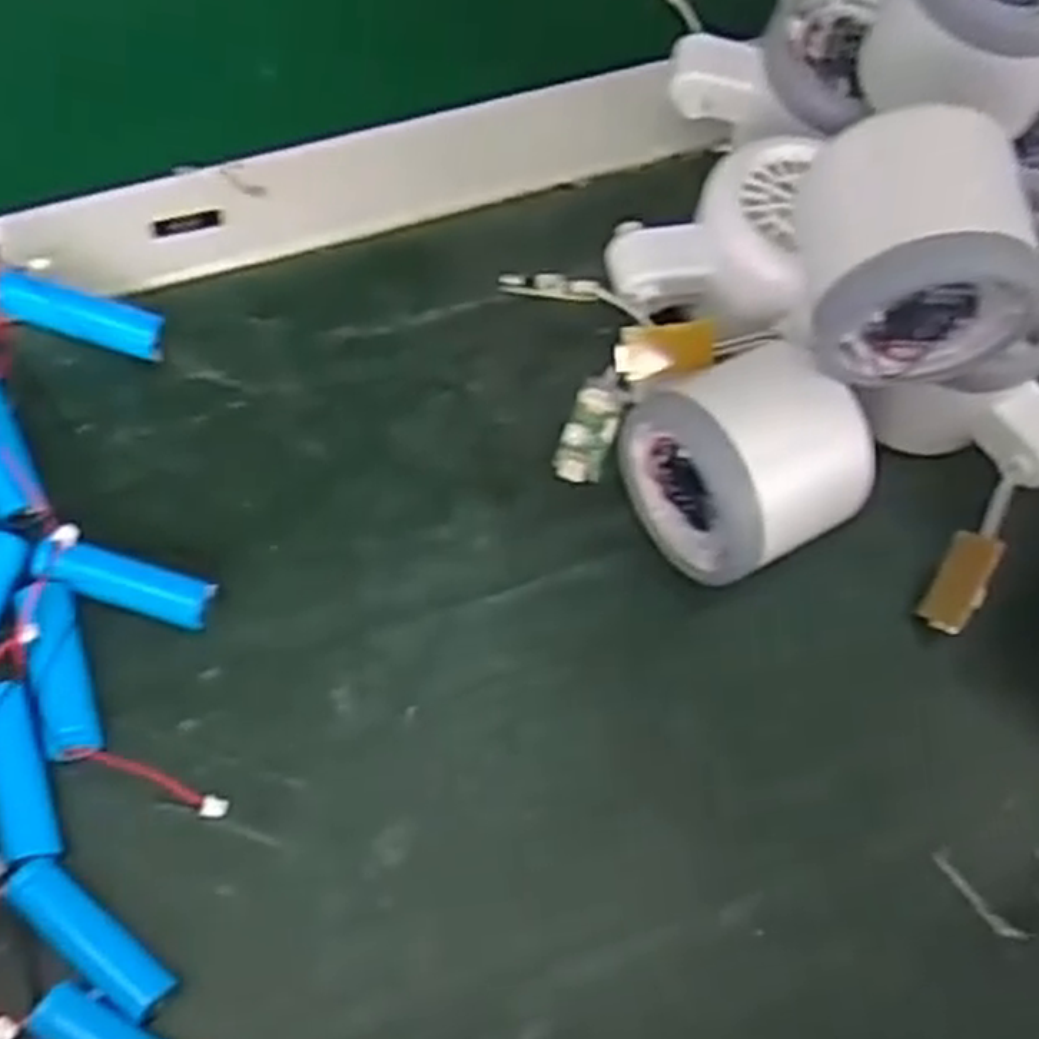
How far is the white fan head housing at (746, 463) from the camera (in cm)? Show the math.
Edge pixels: (634, 513), (858, 401)
Actual size ≈ 7.5 cm
Size in pixels = sqrt((858 - 634)^2 + (513 - 401)^2) = 250 px
Focal length ≈ 1150 px
Depth = focal length * actual size / size in pixels = 1150 * 7.5 / 250 = 34.5 cm
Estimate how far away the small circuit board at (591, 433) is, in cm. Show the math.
Edge pixels: (612, 367), (569, 484)
Actual size ≈ 4.0 cm
Size in pixels = sqrt((612 - 569)^2 + (484 - 367)^2) = 125 px
Depth = focal length * actual size / size in pixels = 1150 * 4.0 / 125 = 36.8 cm
